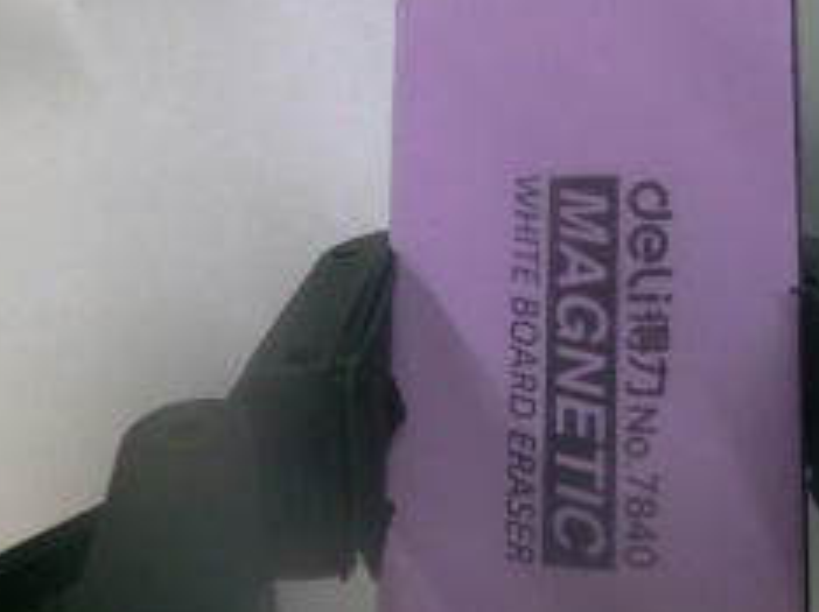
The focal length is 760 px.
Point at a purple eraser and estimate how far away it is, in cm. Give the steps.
Location: (596, 543)
Opposite edges: (397, 290), (792, 290)
Apparent size = 792 − 397 = 395 px
Physical size ≈ 4.1 cm
Depth = focal length × physical size / apparent size = 760 × 4.1 / 395 = 7.9 cm
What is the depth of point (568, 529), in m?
0.076
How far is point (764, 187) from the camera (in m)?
0.078
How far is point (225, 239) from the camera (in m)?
0.206
